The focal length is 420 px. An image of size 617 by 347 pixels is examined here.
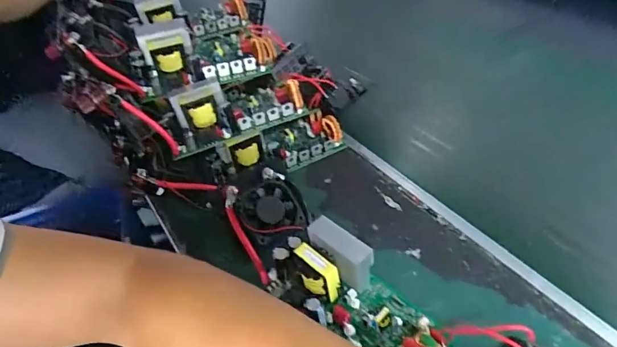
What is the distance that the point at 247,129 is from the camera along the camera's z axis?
559mm

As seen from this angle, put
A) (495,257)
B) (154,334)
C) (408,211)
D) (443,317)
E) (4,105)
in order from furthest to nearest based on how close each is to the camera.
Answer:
(4,105) > (408,211) > (495,257) > (443,317) > (154,334)

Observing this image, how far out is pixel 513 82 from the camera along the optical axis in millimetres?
1010

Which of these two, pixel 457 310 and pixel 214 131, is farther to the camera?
pixel 214 131

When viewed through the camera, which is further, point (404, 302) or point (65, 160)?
point (65, 160)

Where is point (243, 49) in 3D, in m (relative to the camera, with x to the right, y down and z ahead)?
(-0.100, -0.191, 0.647)

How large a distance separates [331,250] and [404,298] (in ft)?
0.300

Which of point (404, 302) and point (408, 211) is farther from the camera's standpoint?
point (408, 211)

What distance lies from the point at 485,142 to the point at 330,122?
0.615 m

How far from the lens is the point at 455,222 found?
1.624 feet

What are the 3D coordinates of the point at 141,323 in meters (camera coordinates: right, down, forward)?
(-0.116, 0.104, 0.292)

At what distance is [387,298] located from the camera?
421mm

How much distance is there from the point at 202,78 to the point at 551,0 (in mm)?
756

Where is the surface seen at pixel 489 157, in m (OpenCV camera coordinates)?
(0.461, -0.041, 1.065)

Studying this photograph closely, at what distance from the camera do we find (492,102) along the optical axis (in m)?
1.045

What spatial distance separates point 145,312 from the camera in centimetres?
29.1

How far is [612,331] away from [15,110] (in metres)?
1.414

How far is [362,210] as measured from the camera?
0.521 metres

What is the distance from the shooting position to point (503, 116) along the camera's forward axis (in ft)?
3.380

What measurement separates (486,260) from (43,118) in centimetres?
123.1

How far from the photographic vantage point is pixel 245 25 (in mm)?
712

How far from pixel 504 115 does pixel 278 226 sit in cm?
79.5

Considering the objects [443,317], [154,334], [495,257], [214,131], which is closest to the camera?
[154,334]
